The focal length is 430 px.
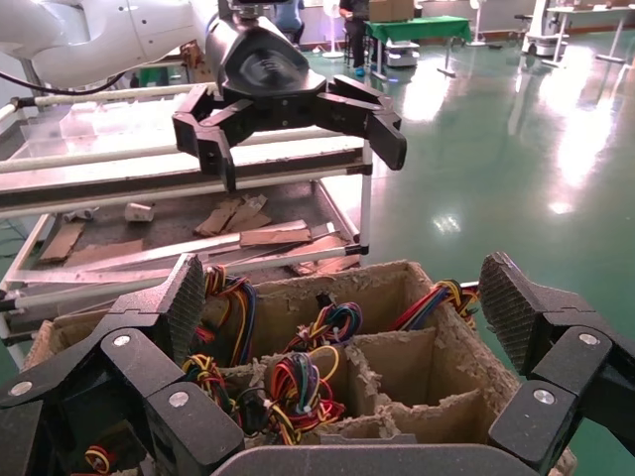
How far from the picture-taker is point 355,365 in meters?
0.399

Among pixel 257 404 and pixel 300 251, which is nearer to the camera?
pixel 257 404

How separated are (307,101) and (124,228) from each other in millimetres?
1437

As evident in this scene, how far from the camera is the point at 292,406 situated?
0.326 metres

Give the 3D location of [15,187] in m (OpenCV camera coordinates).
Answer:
(-0.706, -0.117, 0.993)

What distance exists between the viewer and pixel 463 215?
2285 mm

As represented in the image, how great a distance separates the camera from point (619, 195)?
2.414m

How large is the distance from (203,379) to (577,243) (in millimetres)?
2152

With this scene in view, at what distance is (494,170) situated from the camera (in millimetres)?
2718

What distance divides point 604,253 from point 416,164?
121.5cm

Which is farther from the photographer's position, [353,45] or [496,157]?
[353,45]

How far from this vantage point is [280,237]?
1.434 meters

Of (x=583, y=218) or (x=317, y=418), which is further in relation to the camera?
(x=583, y=218)

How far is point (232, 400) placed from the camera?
0.358 metres

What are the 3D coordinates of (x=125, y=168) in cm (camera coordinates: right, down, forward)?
(-48.2, -17.5, 107.6)

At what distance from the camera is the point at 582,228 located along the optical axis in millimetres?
2153

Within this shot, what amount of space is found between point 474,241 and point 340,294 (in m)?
1.764

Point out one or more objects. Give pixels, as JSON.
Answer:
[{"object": "metal shelving rack", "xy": [155, 207]}]
